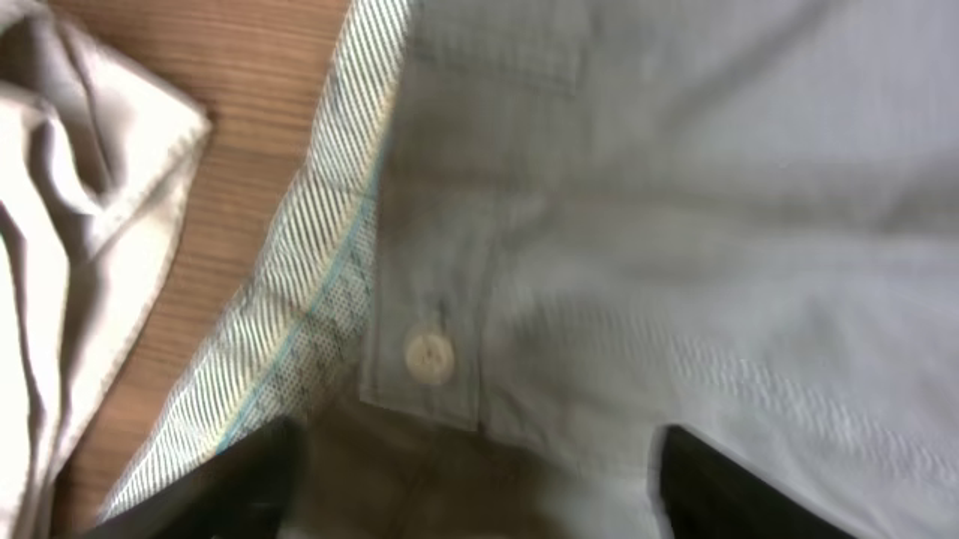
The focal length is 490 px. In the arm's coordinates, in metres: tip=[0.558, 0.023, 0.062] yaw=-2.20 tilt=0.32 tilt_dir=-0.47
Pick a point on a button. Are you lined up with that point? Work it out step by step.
Button: at (430, 361)
Spot straight below the gripper: (488, 347)
Offset right in the image: about -0.019 m
Offset up in the image: about -0.005 m
Image right, in the arm's axes = (cos(yaw), sin(yaw)) = (cos(-2.20), sin(-2.20)) = (-0.589, -0.808)
Image up, in the arm's axes = (-sin(yaw), cos(yaw)) = (0.808, -0.589)
Move = offset right * image right + offset up * image up = -0.019 * (-0.589, -0.808) + (-0.005) * (0.808, -0.589) = (0.007, 0.018) m
Target = tip + move = (0.558, 0.023) + (0.007, 0.018) = (0.565, 0.041) m
Distance to move = sqrt(0.007^2 + 0.018^2) = 0.019 m
Lined up (within 0.02 m)? 0.019 < 0.02, so yes
